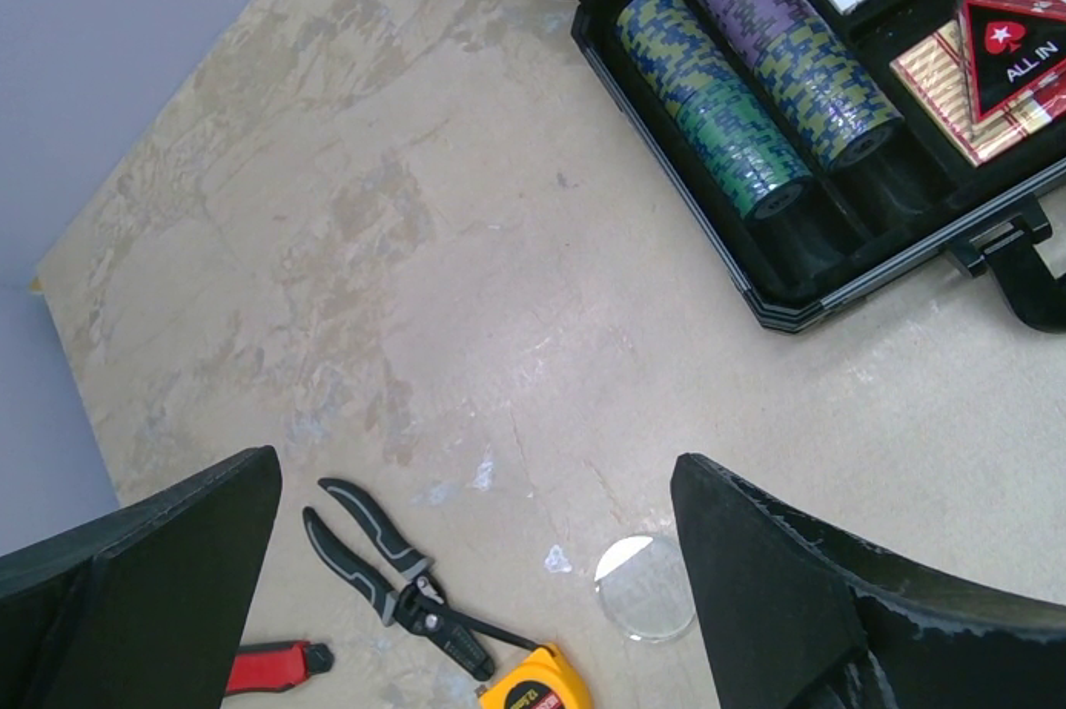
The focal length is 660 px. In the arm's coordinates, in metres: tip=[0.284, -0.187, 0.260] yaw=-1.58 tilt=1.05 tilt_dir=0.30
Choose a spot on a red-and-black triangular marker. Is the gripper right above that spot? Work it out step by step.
Red-and-black triangular marker: pixel (1026, 39)
Where the gripper would land: (699, 452)
Gap right in the picture ≈ 0.154 m
Gap up in the picture ≈ 0.180 m
Picture right, in the arm's axes = (cos(yaw), sin(yaw)) = (cos(-1.58), sin(-1.58)) = (-0.009, -1.000)
Picture up, in the arm's axes = (-sin(yaw), cos(yaw)) = (1.000, -0.009)
Move = gap right × picture right + gap up × picture up = 0.154 × (-0.009, -1.000) + 0.180 × (1.000, -0.009) = (0.179, -0.156) m
Goal = tip + move = (0.284, -0.187) + (0.179, -0.156) = (0.463, -0.343) m
Distance to move = √(0.179² + (-0.156)²) = 0.237 m
Lined up (within 0.02 m)? 0.237 ≥ 0.02, so no
